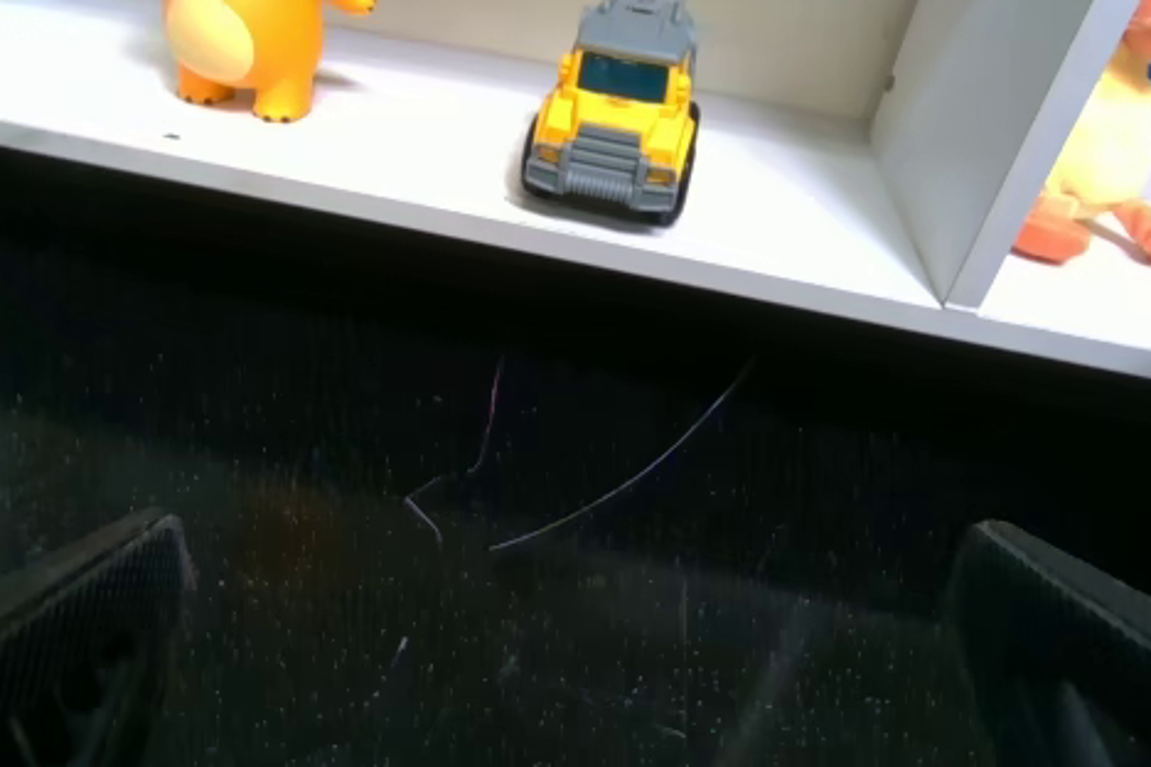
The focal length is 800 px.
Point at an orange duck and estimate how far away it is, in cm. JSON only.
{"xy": [244, 6], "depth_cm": 30.9}
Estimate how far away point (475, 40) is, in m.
0.45
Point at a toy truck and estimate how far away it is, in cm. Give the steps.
Pixel: (618, 104)
Opposite edges: (558, 83), (698, 120)
Apparent span = √((698 − 558)² + (120 − 83)²) = 145 px
Real span ≈ 5.3 cm
Depth = focal length × real span ÷ apparent span = 800 × 5.3 ÷ 145 = 29.2 cm
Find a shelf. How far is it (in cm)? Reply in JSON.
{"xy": [367, 163], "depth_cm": 32.2}
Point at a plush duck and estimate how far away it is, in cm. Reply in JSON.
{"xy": [1130, 129], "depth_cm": 32.3}
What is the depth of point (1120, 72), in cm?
31.6
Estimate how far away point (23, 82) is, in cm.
35.1
